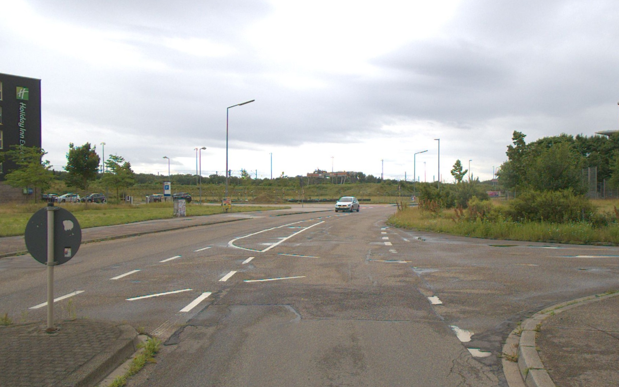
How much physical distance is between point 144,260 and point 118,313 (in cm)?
672

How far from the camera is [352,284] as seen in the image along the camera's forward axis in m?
10.9

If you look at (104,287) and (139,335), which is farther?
(104,287)

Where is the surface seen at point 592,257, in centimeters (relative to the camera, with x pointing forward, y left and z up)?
(1563, -757, -164)

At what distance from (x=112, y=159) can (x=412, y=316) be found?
211ft

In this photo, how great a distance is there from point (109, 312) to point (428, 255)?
10393mm

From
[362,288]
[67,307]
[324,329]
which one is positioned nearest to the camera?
[324,329]

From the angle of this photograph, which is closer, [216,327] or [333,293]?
[216,327]

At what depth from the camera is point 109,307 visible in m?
8.62

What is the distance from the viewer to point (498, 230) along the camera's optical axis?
83.6 ft

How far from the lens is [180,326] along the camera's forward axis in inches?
292

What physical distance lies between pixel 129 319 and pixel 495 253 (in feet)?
40.2

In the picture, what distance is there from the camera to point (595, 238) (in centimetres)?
2233

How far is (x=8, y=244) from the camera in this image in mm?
18688

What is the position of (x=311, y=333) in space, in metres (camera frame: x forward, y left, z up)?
(6.91, -0.03, -1.56)

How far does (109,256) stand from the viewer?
618 inches

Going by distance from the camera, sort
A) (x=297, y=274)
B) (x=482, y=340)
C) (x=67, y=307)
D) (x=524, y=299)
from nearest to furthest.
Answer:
(x=482, y=340), (x=67, y=307), (x=524, y=299), (x=297, y=274)

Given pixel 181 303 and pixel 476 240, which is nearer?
pixel 181 303

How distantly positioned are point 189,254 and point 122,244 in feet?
12.6

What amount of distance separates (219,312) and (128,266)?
590 cm

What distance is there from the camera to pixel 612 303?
8.90 m

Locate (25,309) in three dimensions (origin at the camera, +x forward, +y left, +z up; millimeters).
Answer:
(8360, 3957, -1538)

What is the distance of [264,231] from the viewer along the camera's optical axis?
26.9m
